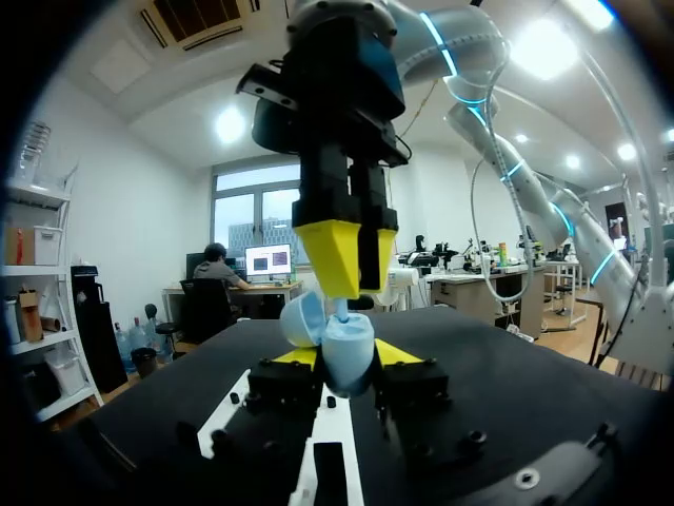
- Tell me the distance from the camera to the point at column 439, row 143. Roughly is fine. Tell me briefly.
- Approximately 9 feet.
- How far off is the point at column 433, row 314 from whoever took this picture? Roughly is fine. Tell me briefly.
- Estimated at 2 feet.
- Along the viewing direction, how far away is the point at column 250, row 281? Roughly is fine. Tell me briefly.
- It's 8 feet away.
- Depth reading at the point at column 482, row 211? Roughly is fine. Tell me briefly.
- Approximately 9 feet.
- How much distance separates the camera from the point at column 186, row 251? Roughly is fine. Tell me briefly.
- Depth: 8 feet.
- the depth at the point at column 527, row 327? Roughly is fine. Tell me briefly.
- Looks like 4 feet.
